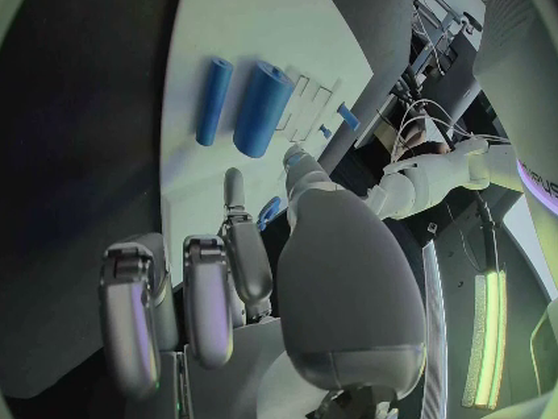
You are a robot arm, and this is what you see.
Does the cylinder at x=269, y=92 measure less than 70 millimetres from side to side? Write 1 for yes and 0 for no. 1
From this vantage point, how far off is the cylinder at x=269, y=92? approx. 0.110 metres
